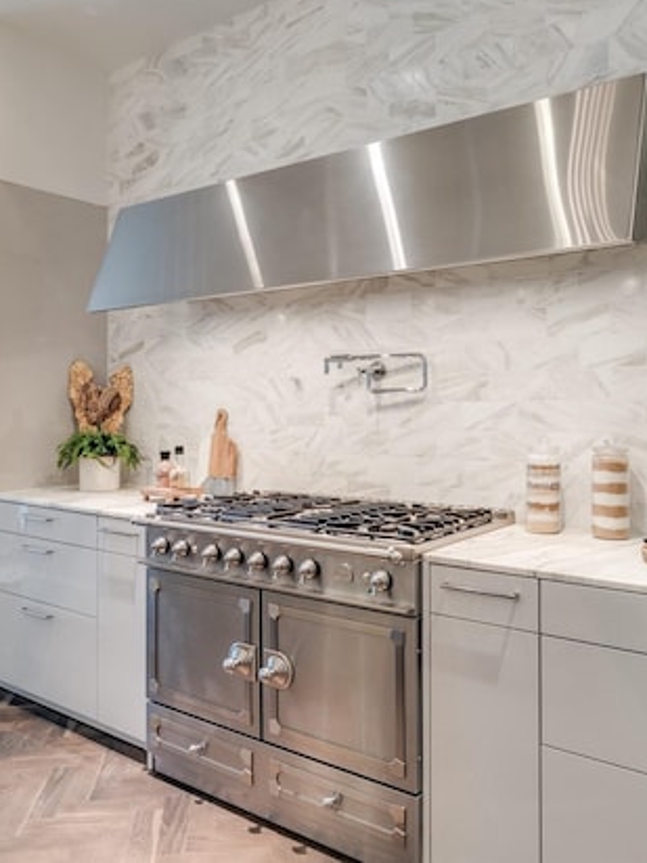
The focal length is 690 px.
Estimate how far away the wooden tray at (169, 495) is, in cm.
312.2
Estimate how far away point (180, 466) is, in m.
3.336
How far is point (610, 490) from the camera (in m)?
2.156
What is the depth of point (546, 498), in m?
2.273
